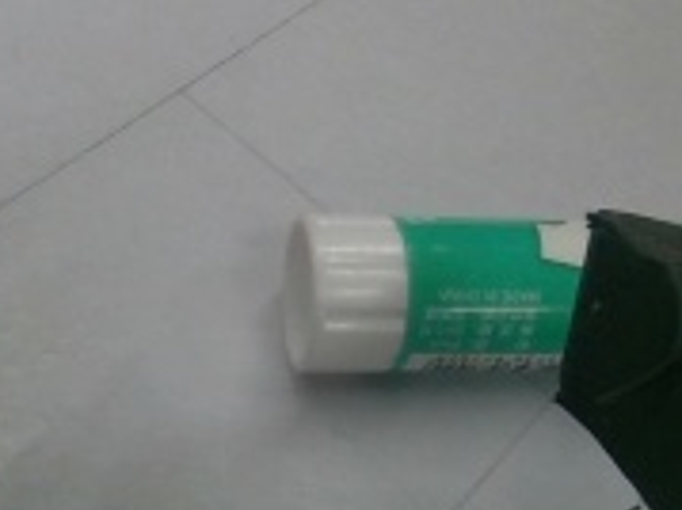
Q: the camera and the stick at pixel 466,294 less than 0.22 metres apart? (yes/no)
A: yes
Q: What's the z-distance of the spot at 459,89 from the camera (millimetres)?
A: 187 millimetres
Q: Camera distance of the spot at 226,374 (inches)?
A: 5 inches
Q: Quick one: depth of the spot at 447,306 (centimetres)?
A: 13 centimetres
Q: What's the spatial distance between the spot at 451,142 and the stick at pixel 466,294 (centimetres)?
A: 6 centimetres
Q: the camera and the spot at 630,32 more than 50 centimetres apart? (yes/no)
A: no
